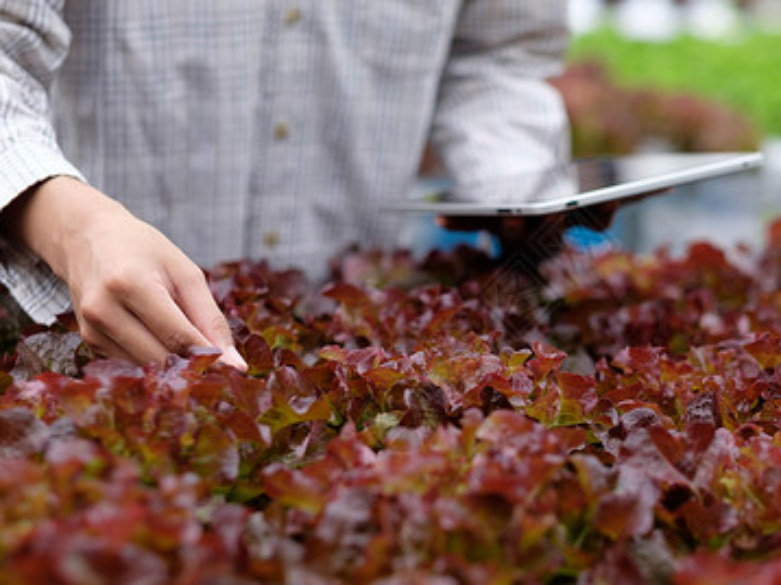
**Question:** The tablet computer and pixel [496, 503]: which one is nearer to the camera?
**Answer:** Pixel [496, 503]

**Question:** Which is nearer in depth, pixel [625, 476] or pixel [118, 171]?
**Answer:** Pixel [625, 476]

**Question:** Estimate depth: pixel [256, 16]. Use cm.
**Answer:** ~125.9 cm

